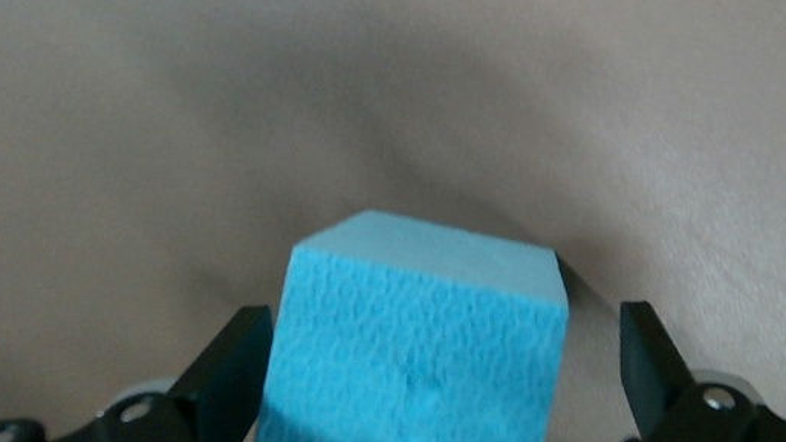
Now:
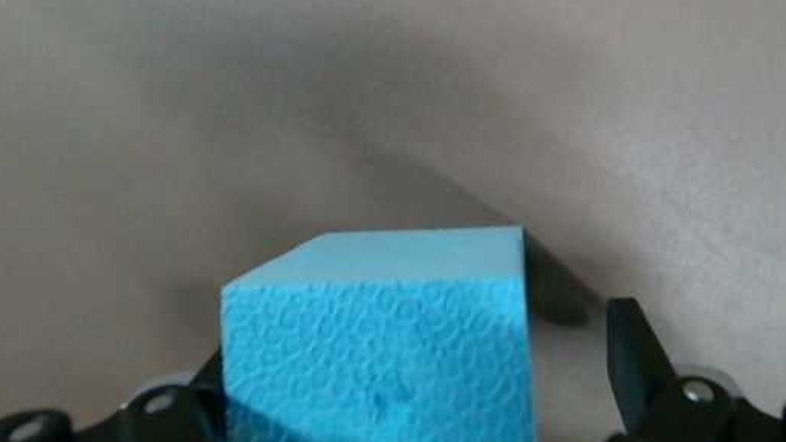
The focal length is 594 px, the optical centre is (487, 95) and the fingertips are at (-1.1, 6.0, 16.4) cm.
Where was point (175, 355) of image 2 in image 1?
[184, 342]
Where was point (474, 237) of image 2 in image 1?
[514, 251]
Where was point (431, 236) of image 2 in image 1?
[472, 239]
